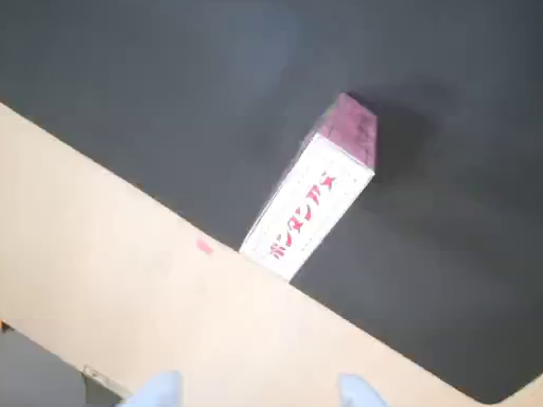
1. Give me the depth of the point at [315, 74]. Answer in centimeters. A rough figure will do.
23 cm
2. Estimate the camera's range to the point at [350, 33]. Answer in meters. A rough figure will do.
0.22 m
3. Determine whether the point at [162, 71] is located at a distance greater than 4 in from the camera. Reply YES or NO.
YES
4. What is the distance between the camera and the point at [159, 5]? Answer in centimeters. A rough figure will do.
24 cm
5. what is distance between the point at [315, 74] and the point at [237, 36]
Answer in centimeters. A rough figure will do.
4 cm
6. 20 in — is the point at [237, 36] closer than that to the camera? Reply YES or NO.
YES
